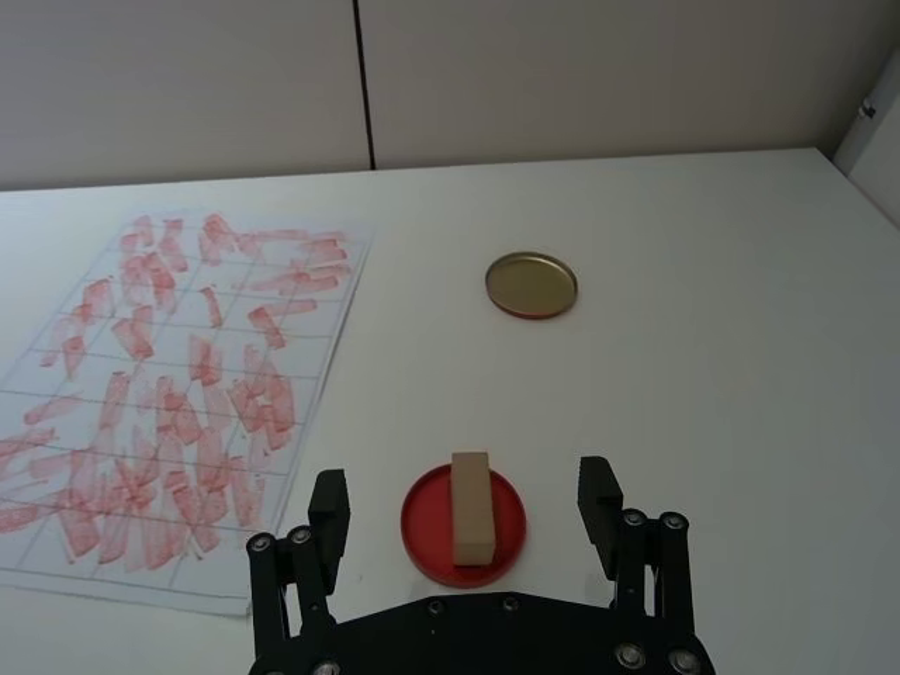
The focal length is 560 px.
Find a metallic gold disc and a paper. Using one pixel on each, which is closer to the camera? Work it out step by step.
Metallic gold disc: at (529, 284), depth ≈ 38.7 cm
Paper: at (158, 407), depth ≈ 32.2 cm
Compare the depths: 32.2 < 38.7
Closer: paper
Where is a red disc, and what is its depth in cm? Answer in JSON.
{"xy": [426, 519], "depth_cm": 27.7}
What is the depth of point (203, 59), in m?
0.404
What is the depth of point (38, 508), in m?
0.282
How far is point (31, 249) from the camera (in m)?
0.409
